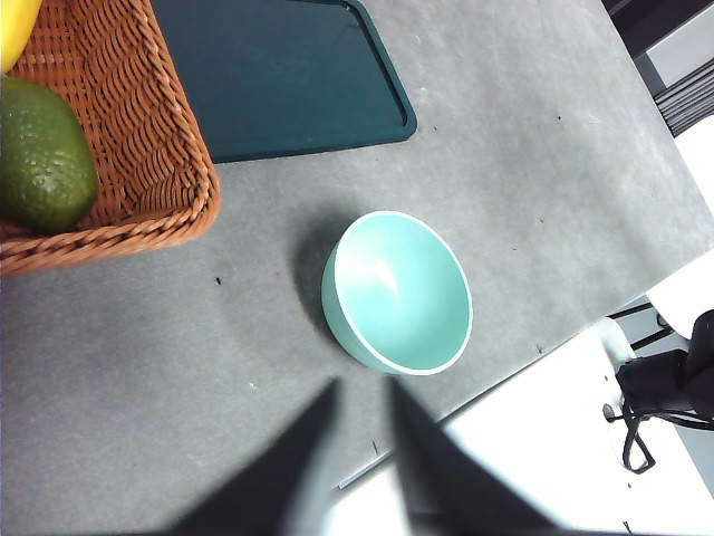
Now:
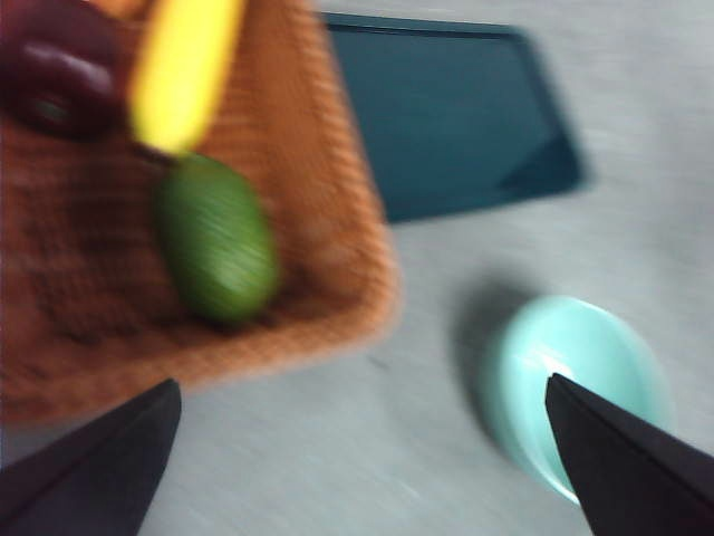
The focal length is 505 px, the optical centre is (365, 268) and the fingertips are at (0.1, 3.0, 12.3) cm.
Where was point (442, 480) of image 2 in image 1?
[283, 375]
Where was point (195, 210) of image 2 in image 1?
[8, 120]
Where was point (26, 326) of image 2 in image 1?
out of view
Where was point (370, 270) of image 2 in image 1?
[196, 181]
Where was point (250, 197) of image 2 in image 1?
[67, 112]
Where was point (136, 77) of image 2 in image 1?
out of view
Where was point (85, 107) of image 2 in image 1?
out of view
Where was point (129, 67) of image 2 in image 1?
out of view
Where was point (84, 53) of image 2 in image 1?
out of view
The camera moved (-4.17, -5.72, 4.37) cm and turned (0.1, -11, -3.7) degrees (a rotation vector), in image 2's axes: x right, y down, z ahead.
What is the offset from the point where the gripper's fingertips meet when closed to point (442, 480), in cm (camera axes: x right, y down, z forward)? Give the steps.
In image 1: (283, 375)
Lens distortion: small
Without the rotation = (283, 375) rotated by (-0.1, 11, 3.7) degrees = (374, 372)
Shift in y = 372 - 480 = -108 px
Pixels from centre = 372 - 268 = 104 px
Depth = (focal length · move down - pixels from centre · move ahead) / shift = (505 · (-5.72) - 104 · 4.37) / (-108) = (-2888.6 - 454.48) / (-108) = -3343.08 / (-108) = 31.0 cm
Right of the camera = (x - centre x) · depth / focal length = (442 - 365) · 31.0 / 505 = 4.7 cm
Down from the camera = (y - centre y) · depth / focal length = (480 - 268) · 31.0 / 505 = 13.0 cm
Offset = (right, down, depth) - fingertips = (4.7, 13.0, 31.0) - (0.1, 3.0, 12.3) = (4.6, 10.0, 18.7) cm
Would closing now pinch that exact spot? no
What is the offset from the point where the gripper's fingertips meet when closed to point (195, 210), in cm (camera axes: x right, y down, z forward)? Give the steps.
In image 1: (8, 120)
Lens distortion: small
Without the rotation = (8, 120) rotated by (-0.1, 11, 3.7) degrees = (146, 119)
Shift in y = 119 - 210 = -91 px
Pixels from centre = 119 - 268 = -149 px
Depth = (focal length · move down - pixels from centre · move ahead) / shift = (505 · (-5.72) - (-149) · 4.37) / (-91) = (-2888.6 - (-651.13)) / (-91) = -2237.47 / (-91) = 24.6 cm
Right of the camera = (x - centre x) · depth / focal length = (195 - 365) · 24.6 / 505 = -8.3 cm
Down from the camera = (y - centre y) · depth / focal length = (210 - 268) · 24.6 / 505 = -2.8 cm
Offset = (right, down, depth) - fingertips = (-8.3, -2.8, 24.6) - (0.1, 3.0, 12.3) = (-8.4, -5.8, 12.3) cm
Would closing now pinch that exact spot? no
